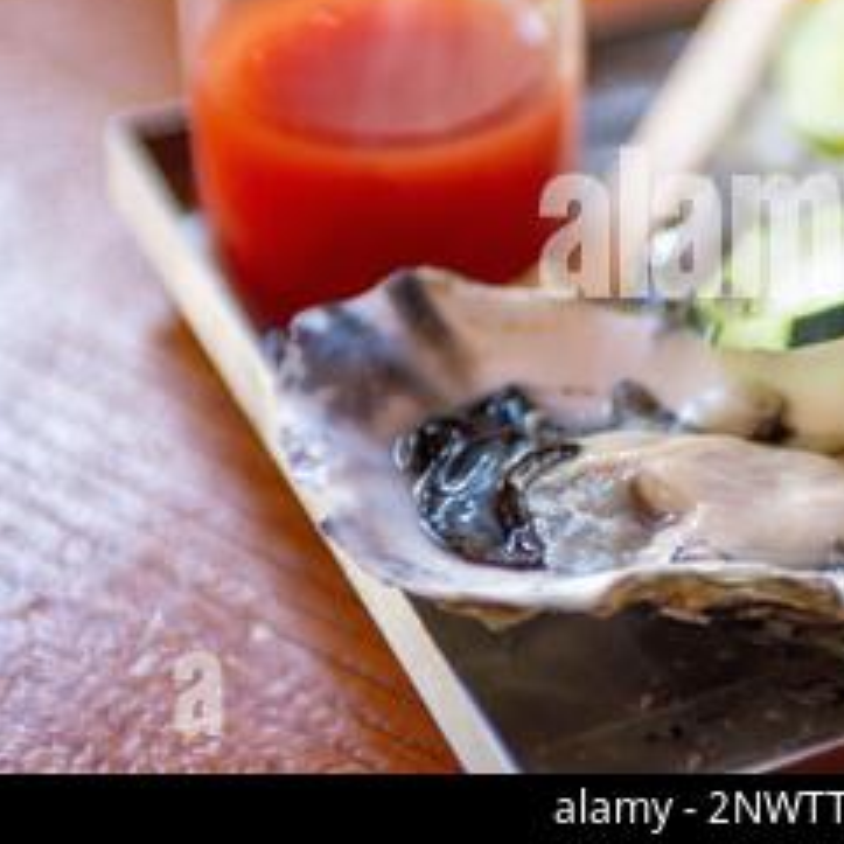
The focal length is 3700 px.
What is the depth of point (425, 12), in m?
0.477
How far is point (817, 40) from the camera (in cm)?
51.7
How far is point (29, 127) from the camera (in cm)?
52.8
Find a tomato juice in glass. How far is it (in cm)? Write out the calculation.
Position in the image: (379, 134)
Edges: (201, 183), (572, 82)
Size in the image = sqrt((572 - 201)^2 + (183 - 82)^2) = 385 px
Actual size: about 4.9 cm
Distance from the camera = focal length * actual size / size in the image = 3700 * 4.9 / 385 = 47.1 cm
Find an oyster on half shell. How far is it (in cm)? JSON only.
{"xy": [733, 467], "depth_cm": 42.6}
